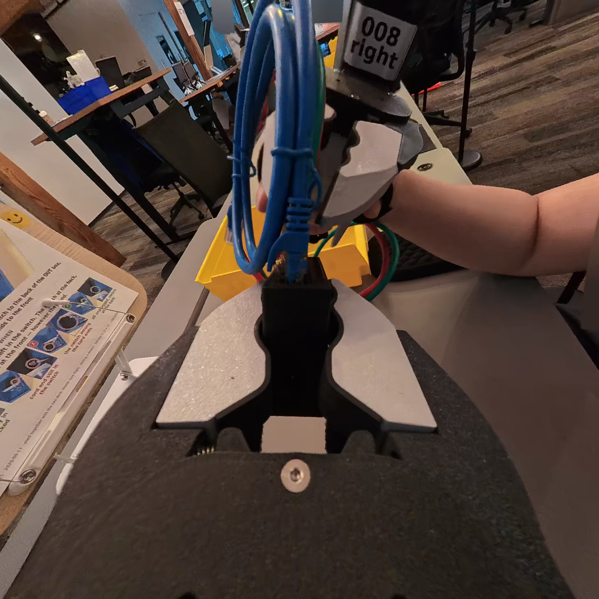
Need the camera-distance difference: the yellow bin at pixel [337, 259] minus the worktop at pixel [486, 340].
Answer:
72 mm.
From where this photo was taken, how far away is the black switch at pixel [296, 327]?
Answer:
91 mm.
How far is pixel [70, 90] from where the picture was taken?
Answer:
1703 mm.
What's the camera depth reading for pixel [109, 430]?
Answer:
60 mm.
Please report how much more distance separates the camera from pixel [147, 96] than from pixel [174, 158].
Answer:
984 mm.
In terms of distance from the camera, does pixel [259, 391] exceed pixel [574, 262]? Return a boolean.
Answer:
False
distance the worktop at pixel [486, 340] and the black switch at pixel [296, 327]
Answer:
321 mm.
Find the depth of pixel [198, 353].
Answer:
82 mm.
